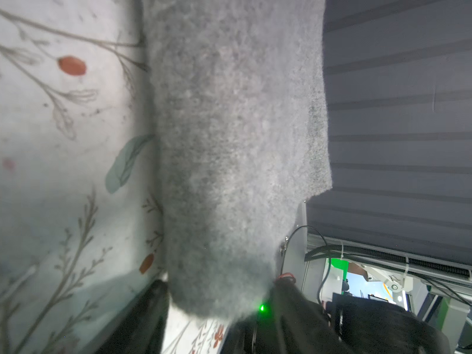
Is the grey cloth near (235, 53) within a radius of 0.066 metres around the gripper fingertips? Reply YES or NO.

NO.

